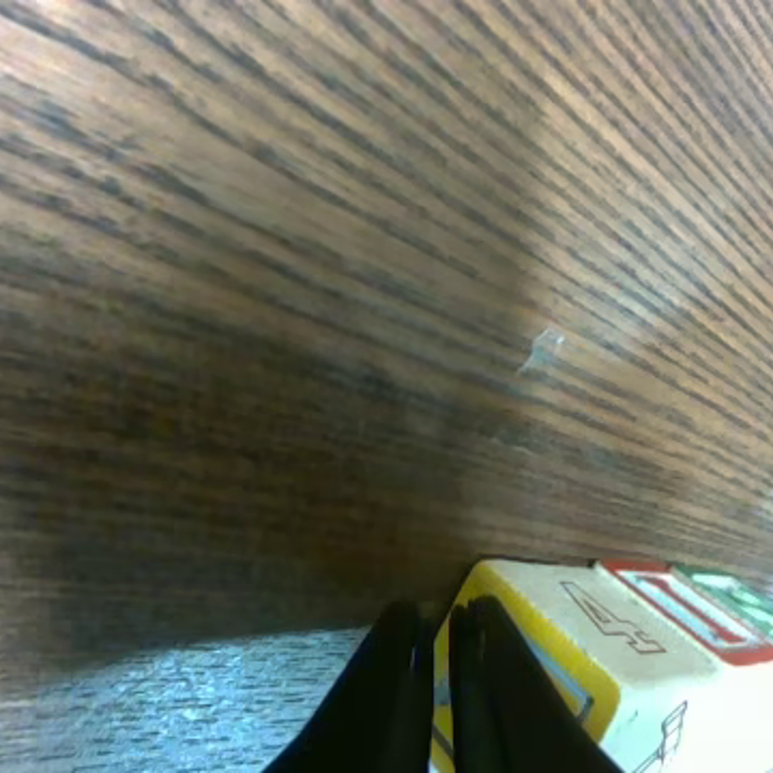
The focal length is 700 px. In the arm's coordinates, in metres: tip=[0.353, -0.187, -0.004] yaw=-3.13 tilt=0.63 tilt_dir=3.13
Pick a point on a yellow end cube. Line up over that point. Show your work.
Yellow end cube: pixel (567, 643)
Spot straight below the gripper: (405, 593)
Gap right in the picture ≈ 0.013 m
Gap up in the picture ≈ 0.001 m
Picture right, in the arm's axes = (cos(yaw), sin(yaw)) = (cos(-3.13), sin(-3.13)) = (-1.000, -0.012)
Picture up, in the arm's axes = (-sin(yaw), cos(yaw)) = (0.012, -1.000)
Move = gap right × picture right + gap up × picture up = 0.013 × (-1.000, -0.012) + 0.001 × (0.012, -1.000) = (-0.013, -0.001) m
Goal = tip + move = (0.353, -0.187) + (-0.013, -0.001) = (0.340, -0.188) m
Distance to move = √((-0.013)² + (-0.001)²) = 0.013 m
Lined up to begin with (within 0.02 m)? 0.013 < 0.02, so yes
